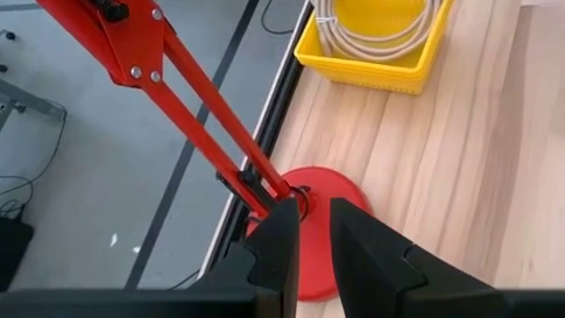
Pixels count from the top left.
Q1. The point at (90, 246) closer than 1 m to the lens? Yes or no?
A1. no

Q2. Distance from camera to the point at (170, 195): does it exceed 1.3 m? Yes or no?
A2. yes

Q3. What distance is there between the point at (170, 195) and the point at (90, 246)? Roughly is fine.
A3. Estimated: 0.5 m.

